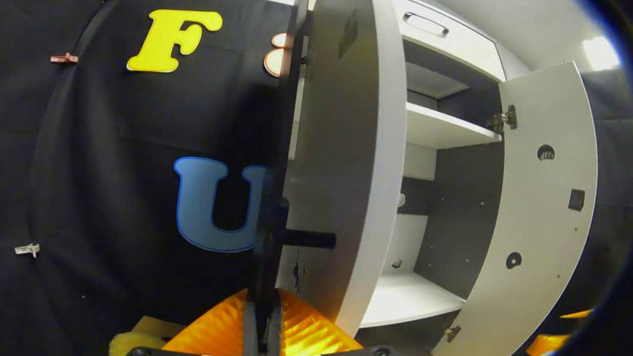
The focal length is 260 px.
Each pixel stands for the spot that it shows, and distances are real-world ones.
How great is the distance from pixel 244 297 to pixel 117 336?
644 millimetres

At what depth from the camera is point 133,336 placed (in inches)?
16.23

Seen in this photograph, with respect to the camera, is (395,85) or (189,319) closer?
(395,85)

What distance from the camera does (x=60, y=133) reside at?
44.5cm

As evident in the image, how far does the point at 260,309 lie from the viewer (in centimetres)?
10.8

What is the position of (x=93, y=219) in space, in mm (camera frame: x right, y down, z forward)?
(-663, 153, 535)

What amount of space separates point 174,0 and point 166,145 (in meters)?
0.660

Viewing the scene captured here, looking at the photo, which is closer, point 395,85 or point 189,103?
point 395,85

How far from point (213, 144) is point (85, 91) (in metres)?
0.480

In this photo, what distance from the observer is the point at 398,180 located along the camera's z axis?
10.4 centimetres

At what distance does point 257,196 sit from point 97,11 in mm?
993

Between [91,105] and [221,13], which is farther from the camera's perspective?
[221,13]

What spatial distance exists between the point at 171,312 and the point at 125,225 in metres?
0.384

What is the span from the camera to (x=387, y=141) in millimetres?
102

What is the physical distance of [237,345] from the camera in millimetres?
72

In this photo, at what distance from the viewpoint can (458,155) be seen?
25.52 inches

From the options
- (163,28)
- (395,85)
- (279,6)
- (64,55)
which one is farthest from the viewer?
(279,6)

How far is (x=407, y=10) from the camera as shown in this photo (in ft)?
1.357

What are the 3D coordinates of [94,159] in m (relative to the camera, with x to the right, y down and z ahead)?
(-0.642, -0.062, 0.527)

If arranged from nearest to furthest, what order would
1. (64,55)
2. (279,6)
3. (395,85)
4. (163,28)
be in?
(395,85)
(64,55)
(163,28)
(279,6)

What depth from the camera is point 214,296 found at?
0.692 metres

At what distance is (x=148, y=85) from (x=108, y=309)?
2.947 ft

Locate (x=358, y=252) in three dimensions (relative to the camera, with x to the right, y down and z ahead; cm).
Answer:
(1.9, 3.5, 10.1)
